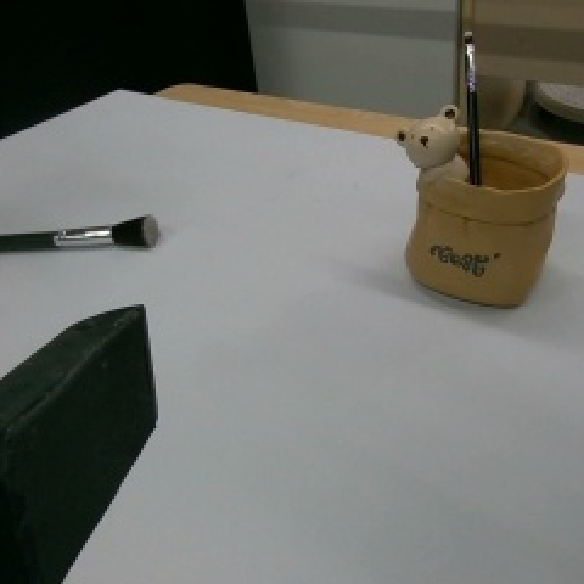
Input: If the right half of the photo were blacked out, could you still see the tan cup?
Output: No.
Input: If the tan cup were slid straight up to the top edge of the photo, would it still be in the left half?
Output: No.
